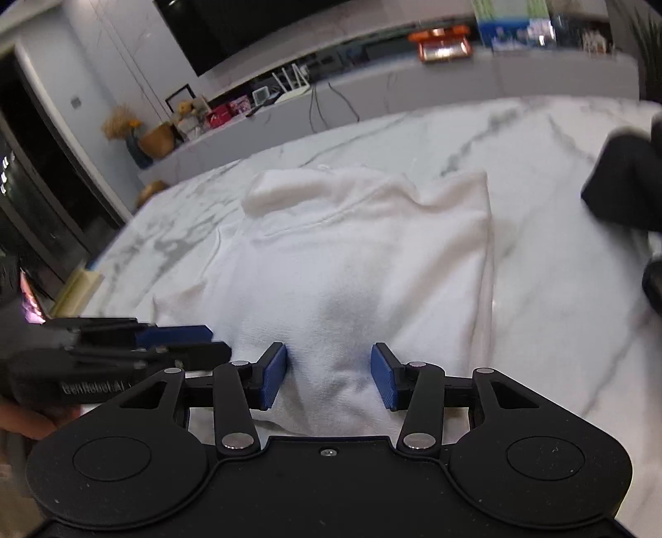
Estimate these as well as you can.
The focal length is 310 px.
Nearer to camera: the spot at (539,320), or the spot at (77,288)?
It's the spot at (539,320).

I'd like the distance from the camera to the spot at (269,365).
Looks like 0.110m.

Am I right that the spot at (565,164) is closer to the camera than the spot at (463,381), or not?
nope

What is the true 3D distance from the spot at (463,381) to the spot at (411,38)?
Looks like 1.510m.

please estimate depth for the spot at (411,38)
The spot at (411,38) sits about 1.053m away.

what is distance of the spot at (301,400) to the camera
That's 0.132m.

Q: distance between the spot at (301,400) and the spot at (565,164)?
That's roughly 0.295m.

